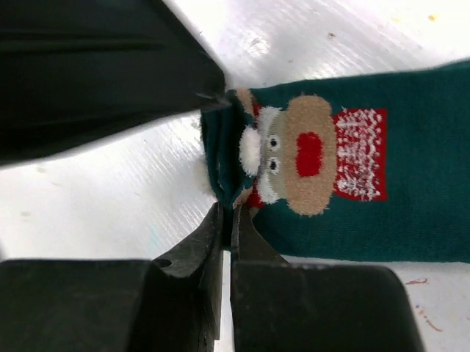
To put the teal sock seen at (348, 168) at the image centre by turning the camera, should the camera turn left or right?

Right.

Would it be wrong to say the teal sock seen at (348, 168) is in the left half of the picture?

Yes.

